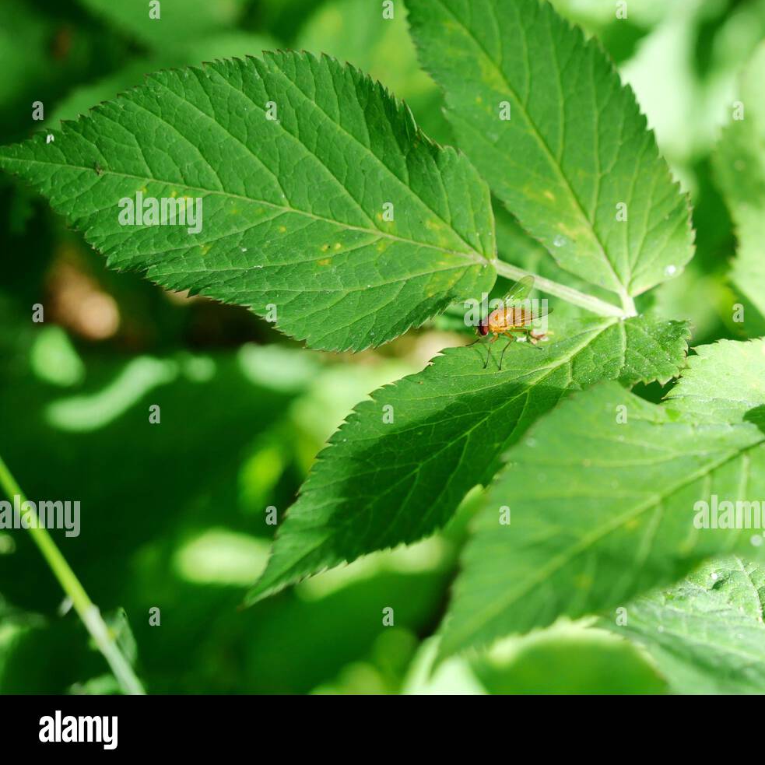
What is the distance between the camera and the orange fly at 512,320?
around 0.155m
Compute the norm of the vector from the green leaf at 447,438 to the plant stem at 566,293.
around 0.029m
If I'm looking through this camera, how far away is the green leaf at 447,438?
around 0.141m
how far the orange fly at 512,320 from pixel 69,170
around 0.058m
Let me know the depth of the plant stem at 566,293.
around 0.158m
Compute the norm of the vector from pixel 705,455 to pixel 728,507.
around 0.008m
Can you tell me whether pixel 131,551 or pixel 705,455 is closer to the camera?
pixel 705,455
